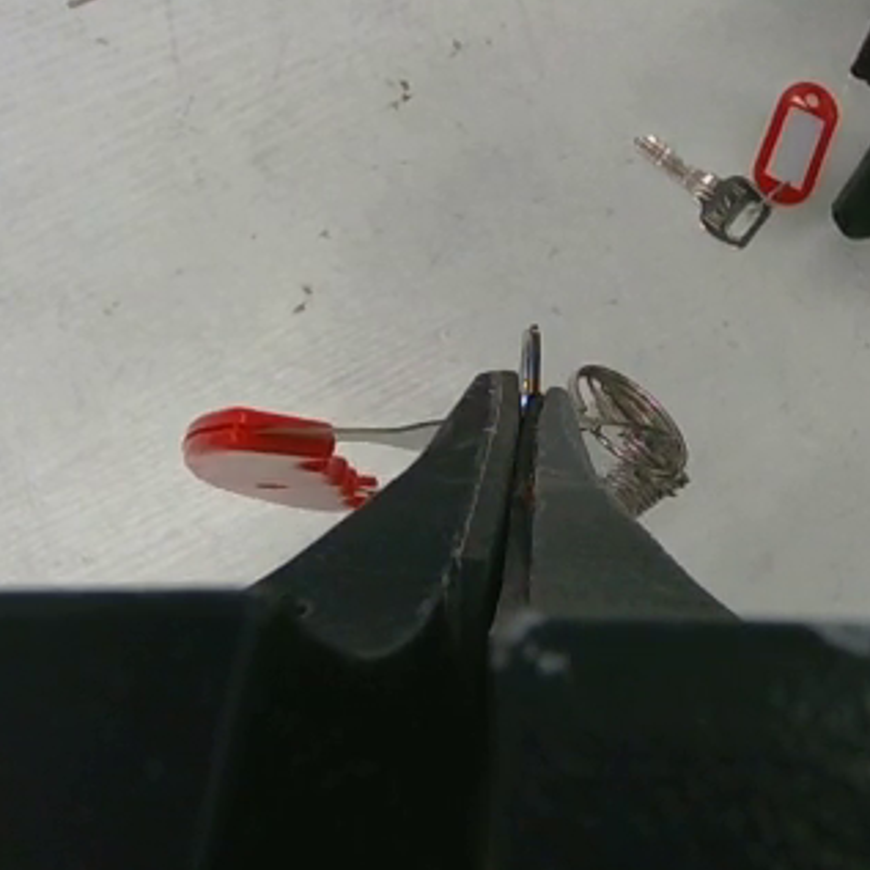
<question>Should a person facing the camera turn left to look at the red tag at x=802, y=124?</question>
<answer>Yes.</answer>
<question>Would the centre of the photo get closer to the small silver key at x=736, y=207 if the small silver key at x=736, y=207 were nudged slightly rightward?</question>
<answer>No.</answer>
